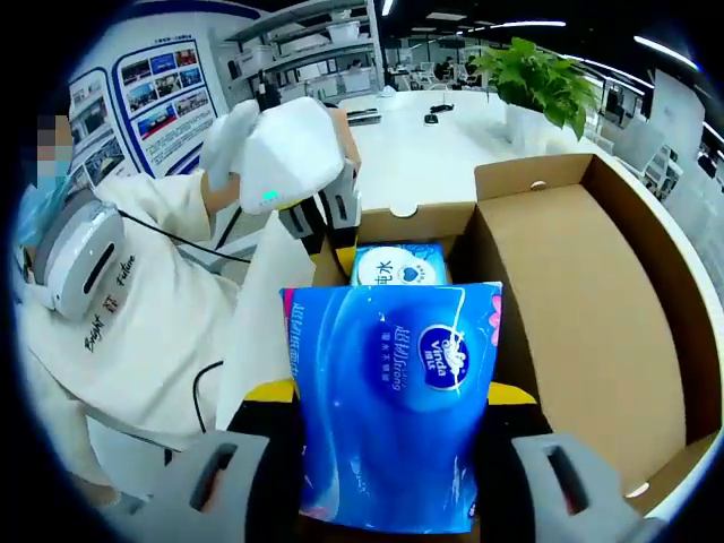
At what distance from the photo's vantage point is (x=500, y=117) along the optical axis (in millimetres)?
738

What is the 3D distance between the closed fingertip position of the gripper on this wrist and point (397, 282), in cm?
9.9

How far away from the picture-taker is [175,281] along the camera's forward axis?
271 mm

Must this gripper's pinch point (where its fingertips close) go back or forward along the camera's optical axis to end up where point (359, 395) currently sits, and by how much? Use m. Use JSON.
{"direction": "back", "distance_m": 0.052}

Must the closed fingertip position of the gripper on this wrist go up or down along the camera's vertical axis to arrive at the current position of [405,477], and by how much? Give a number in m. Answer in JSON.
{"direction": "down", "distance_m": 0.021}

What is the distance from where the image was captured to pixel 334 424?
0.074 meters

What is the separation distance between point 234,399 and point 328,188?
10.13 inches

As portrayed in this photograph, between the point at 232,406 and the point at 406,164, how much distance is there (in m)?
0.536

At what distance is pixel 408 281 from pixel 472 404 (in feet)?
0.483

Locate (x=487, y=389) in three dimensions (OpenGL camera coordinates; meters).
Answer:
(0.039, -0.042, -0.074)

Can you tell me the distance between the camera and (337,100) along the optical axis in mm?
1736

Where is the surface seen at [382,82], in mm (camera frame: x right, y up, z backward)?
(22, 1734, -1601)

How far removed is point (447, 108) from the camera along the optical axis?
2.587 feet

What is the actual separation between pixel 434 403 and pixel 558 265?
15.5 cm

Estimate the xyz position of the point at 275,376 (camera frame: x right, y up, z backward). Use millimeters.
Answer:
(-118, -112, -231)

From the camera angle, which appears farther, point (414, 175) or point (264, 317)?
point (414, 175)

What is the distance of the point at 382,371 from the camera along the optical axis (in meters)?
0.076

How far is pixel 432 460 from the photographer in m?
0.067

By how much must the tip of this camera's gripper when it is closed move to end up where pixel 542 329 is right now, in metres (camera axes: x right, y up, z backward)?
(0.098, 0.019, -0.004)

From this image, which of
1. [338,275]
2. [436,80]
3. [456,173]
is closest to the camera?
[338,275]

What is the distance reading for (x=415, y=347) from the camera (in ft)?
0.246

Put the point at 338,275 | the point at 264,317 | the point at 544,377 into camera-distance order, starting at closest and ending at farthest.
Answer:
the point at 544,377, the point at 338,275, the point at 264,317

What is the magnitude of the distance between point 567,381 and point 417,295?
12.4cm

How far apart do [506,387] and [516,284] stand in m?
0.096

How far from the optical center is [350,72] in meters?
1.593

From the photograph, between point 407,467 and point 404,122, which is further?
point 404,122

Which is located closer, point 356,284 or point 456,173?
point 356,284
